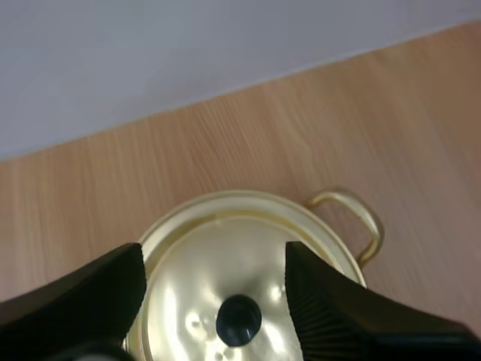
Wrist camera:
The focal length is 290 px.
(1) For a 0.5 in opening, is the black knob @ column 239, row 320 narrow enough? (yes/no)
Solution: no
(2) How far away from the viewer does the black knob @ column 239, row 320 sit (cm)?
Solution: 16.0 cm.
